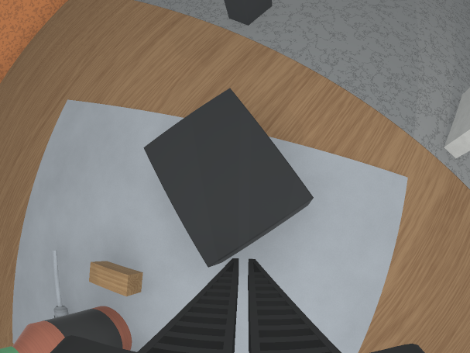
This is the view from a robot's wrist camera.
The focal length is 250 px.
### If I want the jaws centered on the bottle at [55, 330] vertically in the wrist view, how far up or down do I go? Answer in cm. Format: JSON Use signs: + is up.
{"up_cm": -3.9}

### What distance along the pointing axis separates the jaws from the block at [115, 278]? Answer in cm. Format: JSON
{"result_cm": 1.1}

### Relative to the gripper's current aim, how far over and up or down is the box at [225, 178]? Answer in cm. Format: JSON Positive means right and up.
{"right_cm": -1.1, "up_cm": 5.9}

